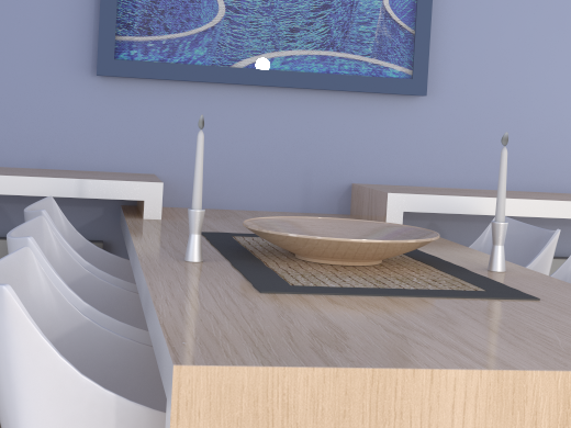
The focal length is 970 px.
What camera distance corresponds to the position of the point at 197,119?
11.9 ft

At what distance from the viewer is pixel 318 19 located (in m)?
3.62

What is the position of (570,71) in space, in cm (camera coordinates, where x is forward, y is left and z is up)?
(391, -114, 57)

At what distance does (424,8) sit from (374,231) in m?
1.37

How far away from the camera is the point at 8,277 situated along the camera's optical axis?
1.78m

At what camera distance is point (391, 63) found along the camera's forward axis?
3694 mm

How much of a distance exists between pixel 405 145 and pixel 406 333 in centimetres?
223

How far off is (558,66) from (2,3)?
2.17m

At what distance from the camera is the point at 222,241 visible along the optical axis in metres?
2.68

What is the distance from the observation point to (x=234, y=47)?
3571 mm

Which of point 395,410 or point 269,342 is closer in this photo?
point 395,410

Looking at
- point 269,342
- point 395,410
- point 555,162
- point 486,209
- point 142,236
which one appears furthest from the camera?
point 555,162

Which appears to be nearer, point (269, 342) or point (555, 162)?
point (269, 342)

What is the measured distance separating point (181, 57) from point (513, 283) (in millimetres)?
1720

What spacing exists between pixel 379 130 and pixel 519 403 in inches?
95.2

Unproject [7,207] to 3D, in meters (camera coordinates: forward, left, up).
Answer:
(3.54, 1.02, 0.02)

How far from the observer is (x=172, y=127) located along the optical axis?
363cm

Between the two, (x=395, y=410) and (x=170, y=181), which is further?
(x=170, y=181)

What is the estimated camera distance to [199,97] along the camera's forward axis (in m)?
3.63

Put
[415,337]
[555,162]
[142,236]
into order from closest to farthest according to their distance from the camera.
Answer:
[415,337]
[142,236]
[555,162]

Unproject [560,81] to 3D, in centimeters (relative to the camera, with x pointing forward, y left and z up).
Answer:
(391, -110, 53)

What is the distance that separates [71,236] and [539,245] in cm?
147

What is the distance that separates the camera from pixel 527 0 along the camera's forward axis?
3.85 metres
